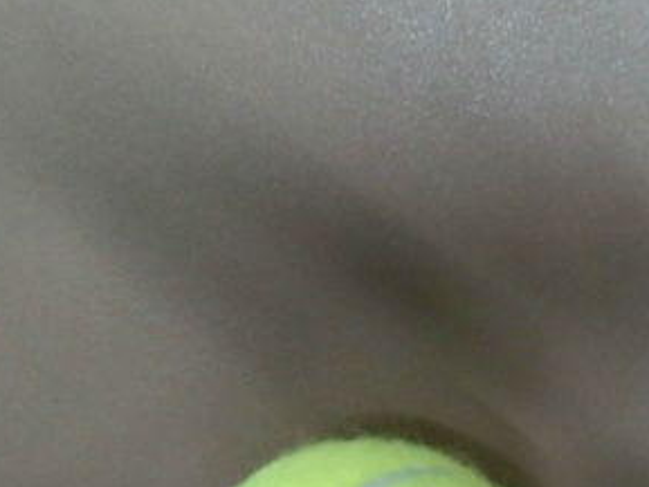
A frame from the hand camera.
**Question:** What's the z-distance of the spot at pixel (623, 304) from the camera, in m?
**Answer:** 0.146 m

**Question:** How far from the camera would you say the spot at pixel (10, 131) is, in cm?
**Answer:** 16.6 cm

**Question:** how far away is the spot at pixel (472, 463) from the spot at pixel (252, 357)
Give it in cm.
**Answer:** 4.5 cm

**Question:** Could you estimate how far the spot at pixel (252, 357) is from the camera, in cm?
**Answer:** 16.2 cm

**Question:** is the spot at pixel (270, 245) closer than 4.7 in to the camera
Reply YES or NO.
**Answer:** NO

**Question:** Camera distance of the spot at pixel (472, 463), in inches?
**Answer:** 6.1 in

